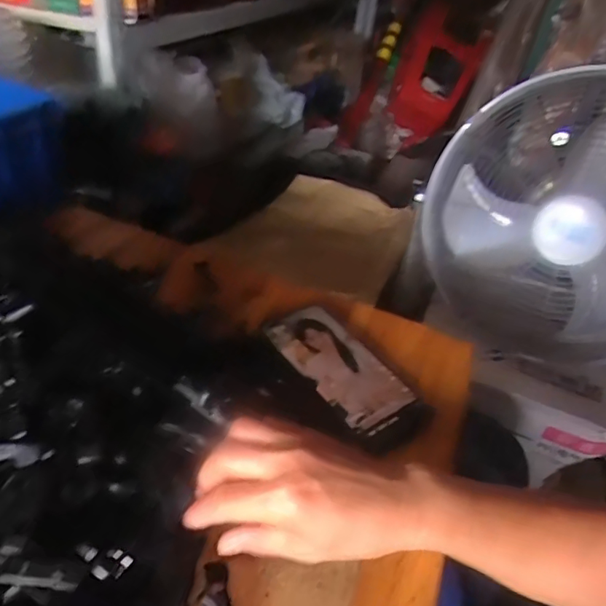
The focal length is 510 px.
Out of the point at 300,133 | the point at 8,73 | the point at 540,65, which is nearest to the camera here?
the point at 540,65

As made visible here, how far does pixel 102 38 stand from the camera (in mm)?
1019

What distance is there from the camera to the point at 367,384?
1.442 feet

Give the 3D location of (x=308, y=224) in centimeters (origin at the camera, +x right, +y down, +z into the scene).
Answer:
(1.4, -20.8, 136.5)

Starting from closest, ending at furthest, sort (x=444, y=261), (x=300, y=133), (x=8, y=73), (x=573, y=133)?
1. (x=573, y=133)
2. (x=444, y=261)
3. (x=8, y=73)
4. (x=300, y=133)

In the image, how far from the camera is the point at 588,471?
832mm

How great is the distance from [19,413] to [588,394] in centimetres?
82.9

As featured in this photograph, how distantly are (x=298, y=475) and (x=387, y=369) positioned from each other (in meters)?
0.195

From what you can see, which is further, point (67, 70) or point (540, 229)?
point (67, 70)

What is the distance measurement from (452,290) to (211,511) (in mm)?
742

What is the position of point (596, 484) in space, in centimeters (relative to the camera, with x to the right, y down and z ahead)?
(47.9, 29.6, 83.8)

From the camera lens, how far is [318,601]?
0.310 metres

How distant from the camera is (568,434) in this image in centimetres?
79.3

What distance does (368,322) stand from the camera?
0.523 meters

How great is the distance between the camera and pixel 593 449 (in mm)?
795

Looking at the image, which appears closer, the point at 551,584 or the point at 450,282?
the point at 551,584

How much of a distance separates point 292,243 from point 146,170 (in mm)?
453

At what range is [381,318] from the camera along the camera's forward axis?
1.730 ft

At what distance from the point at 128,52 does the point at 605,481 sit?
48.29 inches

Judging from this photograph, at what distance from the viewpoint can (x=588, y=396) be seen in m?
0.825

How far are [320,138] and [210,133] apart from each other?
91.9 cm

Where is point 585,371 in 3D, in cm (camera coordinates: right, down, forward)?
(45.1, 11.0, 82.2)

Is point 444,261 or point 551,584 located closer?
point 551,584
